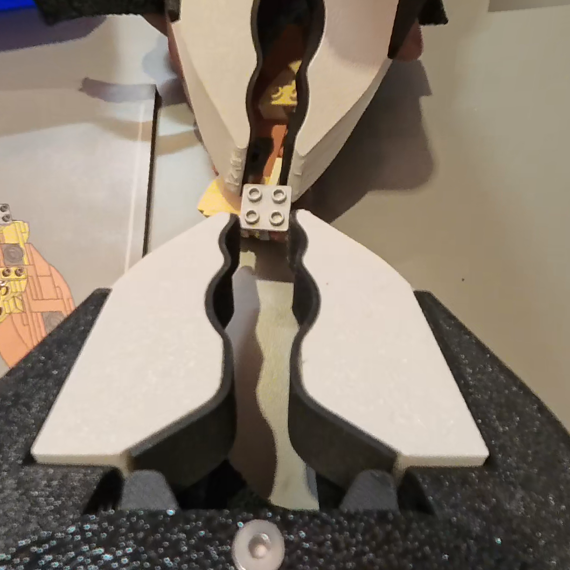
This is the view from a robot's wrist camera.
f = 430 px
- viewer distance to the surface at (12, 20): 0.206 meters
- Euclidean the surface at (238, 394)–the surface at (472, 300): 0.093 meters
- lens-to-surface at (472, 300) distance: 0.168 meters
